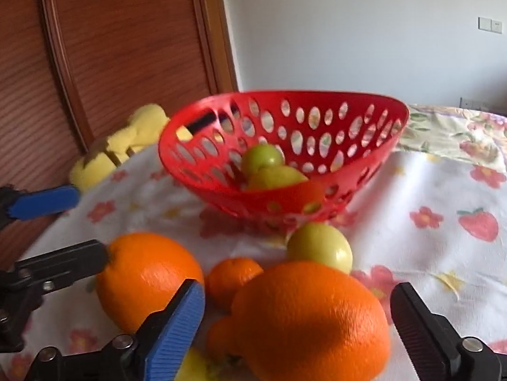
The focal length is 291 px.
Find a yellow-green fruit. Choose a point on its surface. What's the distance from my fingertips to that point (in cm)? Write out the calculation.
Where the fingertips would meet: at (299, 285), depth ≈ 12.9 cm
Yellow-green fruit: at (319, 247), depth ≈ 20.9 cm
Ahead = object depth − fingertip depth = 20.9 − 12.9 = 8.0 cm
Right of the fingertips ≈ 1.4 cm
Down from the fingertips ≈ -0.6 cm
Total distance = √(ahead² + right² + down²) = √(8.0² + 1.4² + (-0.6)²) = 8.1 cm
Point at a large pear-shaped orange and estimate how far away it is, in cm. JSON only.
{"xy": [315, 326], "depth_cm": 12.9}
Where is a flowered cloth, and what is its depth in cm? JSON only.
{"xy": [469, 270], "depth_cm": 21.9}
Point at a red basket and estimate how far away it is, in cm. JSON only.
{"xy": [352, 119], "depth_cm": 33.7}
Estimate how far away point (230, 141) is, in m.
0.354
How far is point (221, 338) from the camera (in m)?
0.170
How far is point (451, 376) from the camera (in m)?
0.063
